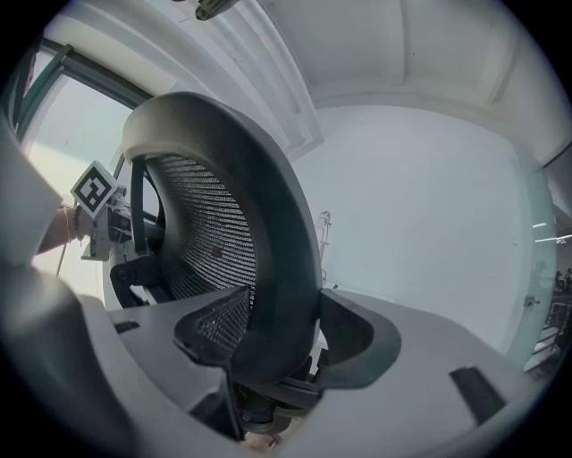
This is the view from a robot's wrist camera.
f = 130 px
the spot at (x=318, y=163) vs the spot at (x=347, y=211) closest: The spot at (x=347, y=211).
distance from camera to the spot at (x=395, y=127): 78.2 cm.
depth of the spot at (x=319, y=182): 101.3 cm.
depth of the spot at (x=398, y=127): 77.1 cm.
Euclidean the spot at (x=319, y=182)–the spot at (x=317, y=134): 43.1 cm.
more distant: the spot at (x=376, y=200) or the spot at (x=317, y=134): The spot at (x=317, y=134).
